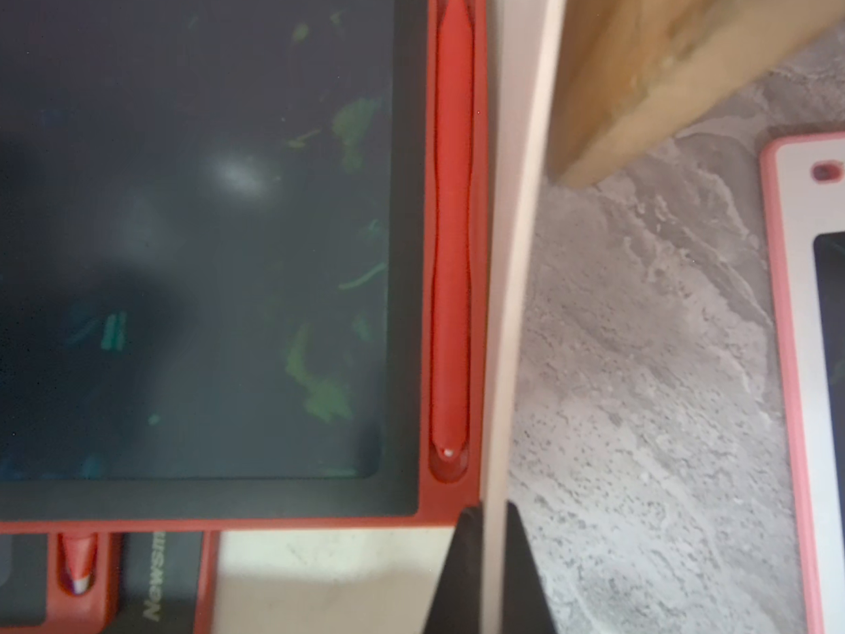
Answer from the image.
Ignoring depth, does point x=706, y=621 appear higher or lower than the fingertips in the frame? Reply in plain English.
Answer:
In the frame, point x=706, y=621 appears lower than the fingertips.
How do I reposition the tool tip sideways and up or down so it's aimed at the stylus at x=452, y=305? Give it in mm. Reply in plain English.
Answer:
To point right at the stylus at x=452, y=305, I need to shift 9 mm left and 27 mm up.
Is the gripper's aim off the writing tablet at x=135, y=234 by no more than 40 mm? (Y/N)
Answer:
N
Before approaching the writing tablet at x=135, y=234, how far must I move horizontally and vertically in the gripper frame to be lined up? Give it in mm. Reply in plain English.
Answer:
Aligning the claw with the writing tablet at x=135, y=234 in the end effector's frame takes 87 mm left and 45 mm up.
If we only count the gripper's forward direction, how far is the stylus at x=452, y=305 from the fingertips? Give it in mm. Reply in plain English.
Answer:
The along-axis distance from the fingertips to the stylus at x=452, y=305 works out to 41 mm.
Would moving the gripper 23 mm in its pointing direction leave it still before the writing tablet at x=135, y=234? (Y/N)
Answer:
Y
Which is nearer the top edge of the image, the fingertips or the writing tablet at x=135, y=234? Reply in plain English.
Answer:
The writing tablet at x=135, y=234 is closer to the top edge than the fingertips.
